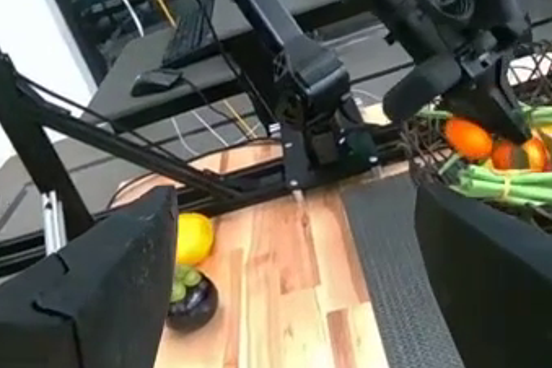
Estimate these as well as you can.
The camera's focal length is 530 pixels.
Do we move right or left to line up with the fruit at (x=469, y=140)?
right
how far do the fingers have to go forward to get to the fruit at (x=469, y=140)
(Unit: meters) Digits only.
0.347
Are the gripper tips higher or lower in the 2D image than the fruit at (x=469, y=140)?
lower
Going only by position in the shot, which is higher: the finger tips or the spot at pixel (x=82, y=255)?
the finger tips
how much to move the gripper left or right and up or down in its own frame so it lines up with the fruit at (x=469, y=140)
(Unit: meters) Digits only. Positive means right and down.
[0.186, 0.136]
